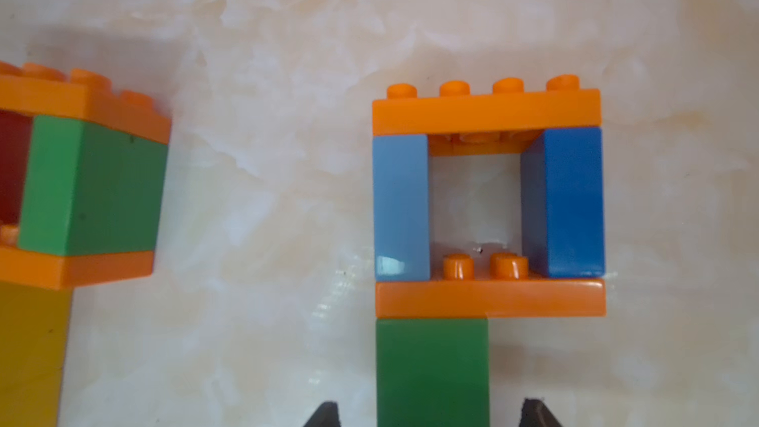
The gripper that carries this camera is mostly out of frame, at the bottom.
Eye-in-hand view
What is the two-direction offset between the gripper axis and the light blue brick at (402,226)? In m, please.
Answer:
The gripper should go 0.008 m left and 0.046 m up.
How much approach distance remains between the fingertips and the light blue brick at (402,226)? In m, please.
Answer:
0.024 m forward.
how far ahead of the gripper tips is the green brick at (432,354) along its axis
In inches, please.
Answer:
0.3 in from the fingertips.
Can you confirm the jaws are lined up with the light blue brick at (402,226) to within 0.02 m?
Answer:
no
